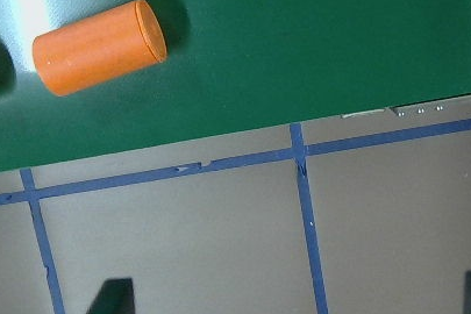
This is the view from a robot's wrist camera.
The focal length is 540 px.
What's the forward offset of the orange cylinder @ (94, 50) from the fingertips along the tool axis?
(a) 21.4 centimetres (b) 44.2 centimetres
a
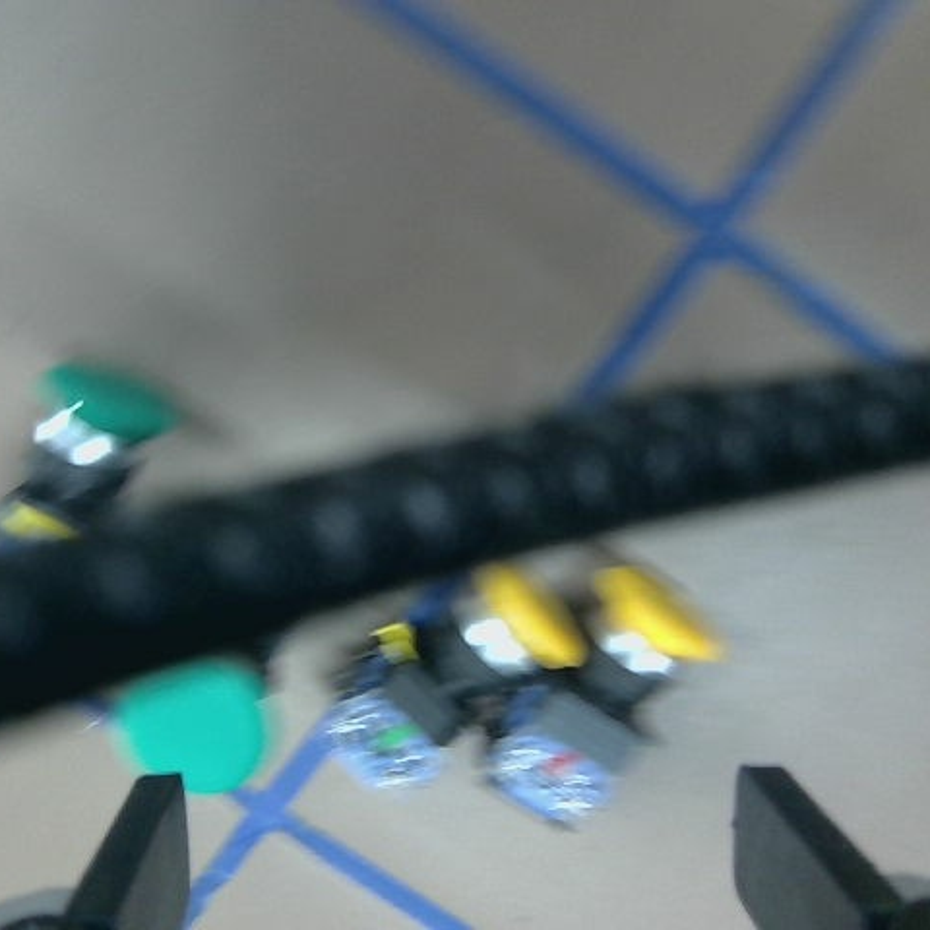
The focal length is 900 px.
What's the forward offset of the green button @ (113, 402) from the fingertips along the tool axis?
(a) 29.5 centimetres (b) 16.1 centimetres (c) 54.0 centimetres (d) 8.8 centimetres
d
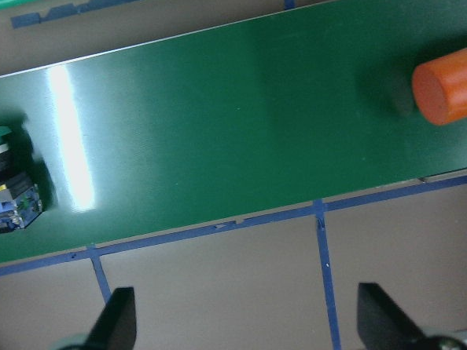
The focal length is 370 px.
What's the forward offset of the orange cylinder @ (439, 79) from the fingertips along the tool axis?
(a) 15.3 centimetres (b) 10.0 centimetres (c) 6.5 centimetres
b
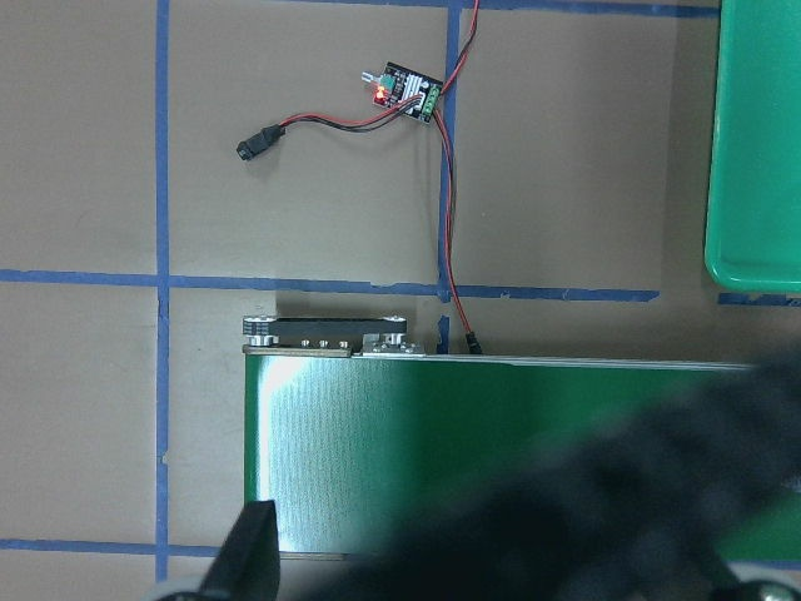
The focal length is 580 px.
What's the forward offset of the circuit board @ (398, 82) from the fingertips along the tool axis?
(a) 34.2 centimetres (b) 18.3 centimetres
a
